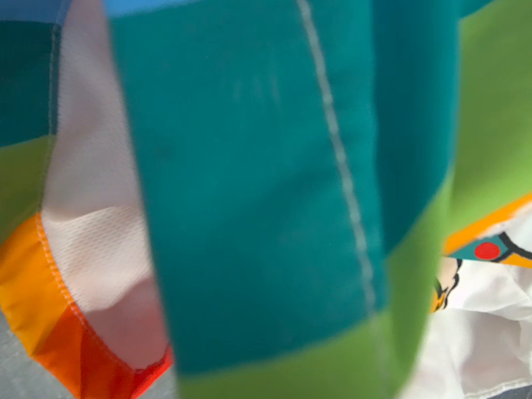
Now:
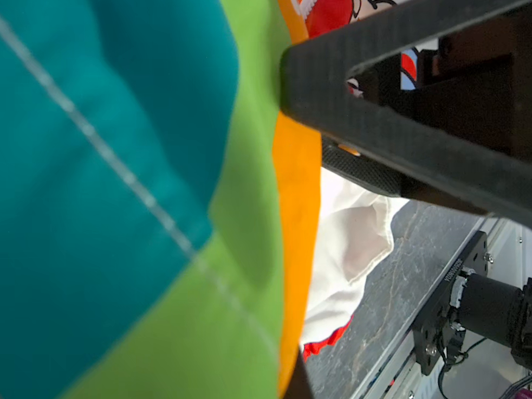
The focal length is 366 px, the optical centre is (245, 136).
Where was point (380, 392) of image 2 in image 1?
out of view
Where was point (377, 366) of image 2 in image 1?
out of view
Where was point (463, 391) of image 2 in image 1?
out of view
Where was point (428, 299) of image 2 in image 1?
out of view
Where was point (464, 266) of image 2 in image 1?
out of view
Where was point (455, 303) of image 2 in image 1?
out of view
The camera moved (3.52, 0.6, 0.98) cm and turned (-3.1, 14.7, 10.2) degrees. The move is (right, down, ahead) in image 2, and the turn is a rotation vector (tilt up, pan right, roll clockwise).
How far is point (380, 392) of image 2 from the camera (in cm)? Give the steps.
Match in image 1: out of view, so can't triangulate
Depth: about 34.6 cm
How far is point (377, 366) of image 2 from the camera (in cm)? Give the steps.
Match in image 1: out of view, so can't triangulate
Depth: about 33.9 cm
